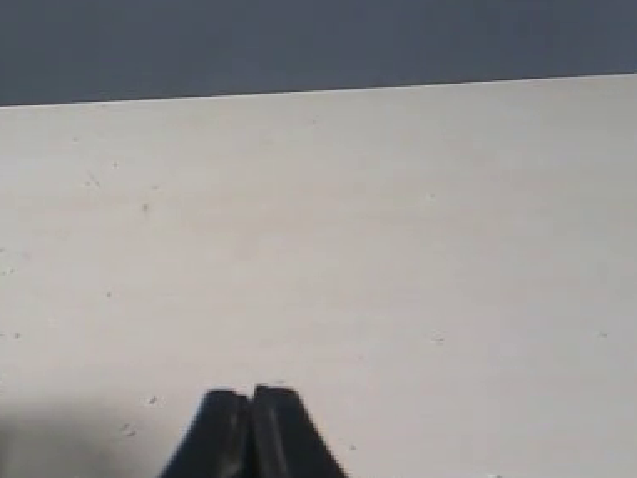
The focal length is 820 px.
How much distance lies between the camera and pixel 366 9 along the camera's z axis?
881mm

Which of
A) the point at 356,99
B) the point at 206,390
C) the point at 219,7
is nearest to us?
the point at 206,390

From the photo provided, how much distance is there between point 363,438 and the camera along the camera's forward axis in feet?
1.182

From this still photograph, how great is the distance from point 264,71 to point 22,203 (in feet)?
1.399

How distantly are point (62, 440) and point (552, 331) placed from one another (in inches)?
9.47

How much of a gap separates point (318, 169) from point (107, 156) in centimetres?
15.3

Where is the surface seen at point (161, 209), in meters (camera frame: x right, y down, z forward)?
(-0.101, -0.019, 0.522)

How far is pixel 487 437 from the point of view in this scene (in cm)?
36.2

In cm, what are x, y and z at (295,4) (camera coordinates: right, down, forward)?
(-2.5, -24.7, 86.4)

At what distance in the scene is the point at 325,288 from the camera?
451 millimetres

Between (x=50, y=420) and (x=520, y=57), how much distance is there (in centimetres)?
73.2

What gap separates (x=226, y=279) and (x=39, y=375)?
4.51 inches

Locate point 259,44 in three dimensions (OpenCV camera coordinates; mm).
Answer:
(-63, -210, 882)

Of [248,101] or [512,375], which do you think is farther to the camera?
[248,101]

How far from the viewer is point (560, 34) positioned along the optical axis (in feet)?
3.084

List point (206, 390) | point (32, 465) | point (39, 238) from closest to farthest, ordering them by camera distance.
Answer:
point (32, 465)
point (206, 390)
point (39, 238)

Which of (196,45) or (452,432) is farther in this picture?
(196,45)

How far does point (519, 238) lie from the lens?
1.609 ft

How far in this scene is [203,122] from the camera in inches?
24.64

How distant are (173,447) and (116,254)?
15.8cm

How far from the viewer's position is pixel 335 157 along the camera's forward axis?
575 millimetres

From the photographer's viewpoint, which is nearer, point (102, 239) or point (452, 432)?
point (452, 432)

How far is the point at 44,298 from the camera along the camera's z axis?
0.445m
